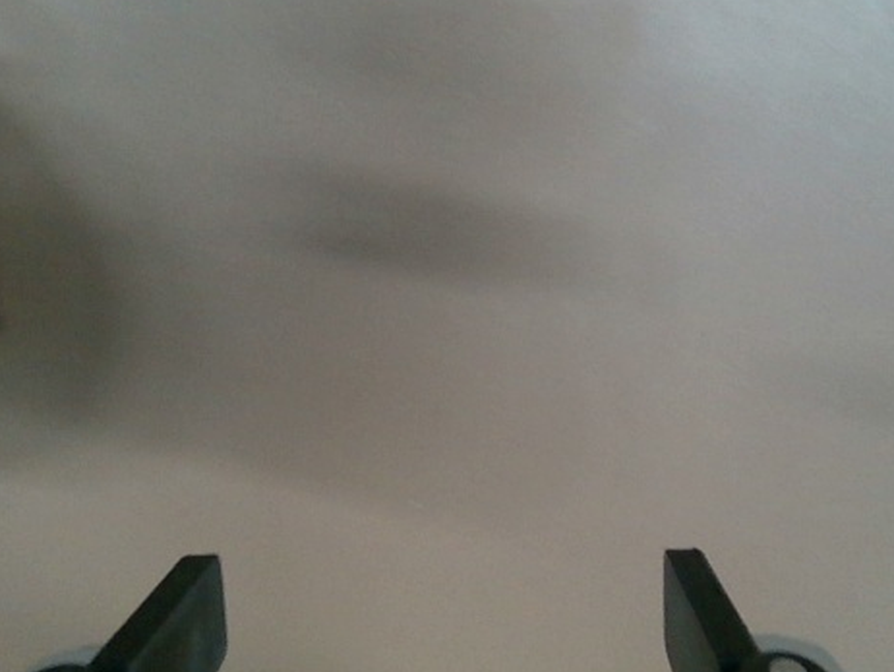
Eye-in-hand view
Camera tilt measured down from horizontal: 63 degrees
